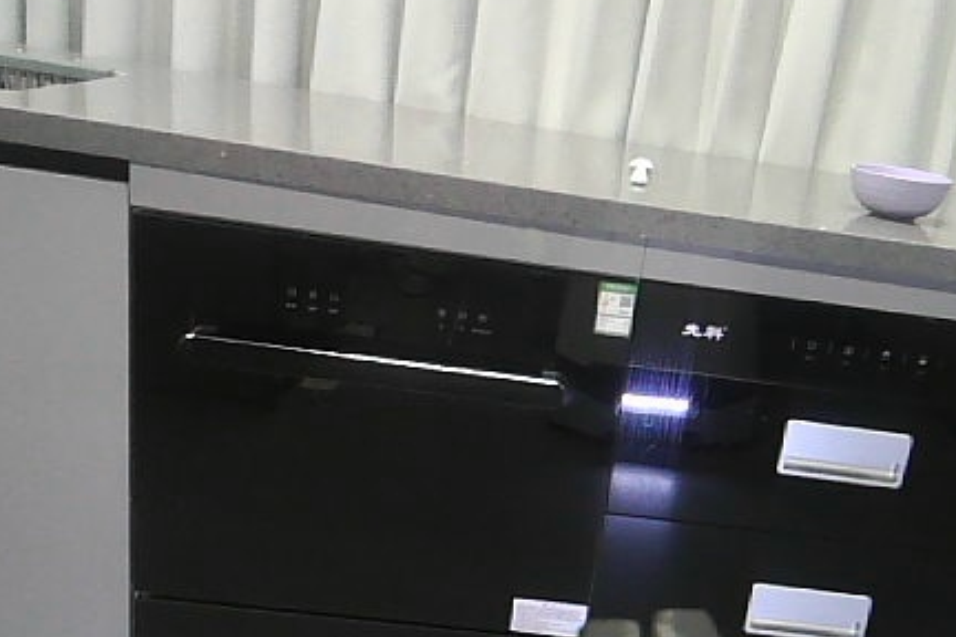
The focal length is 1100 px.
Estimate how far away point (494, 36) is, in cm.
179.5
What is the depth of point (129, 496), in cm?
137.0
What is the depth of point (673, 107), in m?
1.848
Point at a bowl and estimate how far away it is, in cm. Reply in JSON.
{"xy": [901, 193], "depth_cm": 139.0}
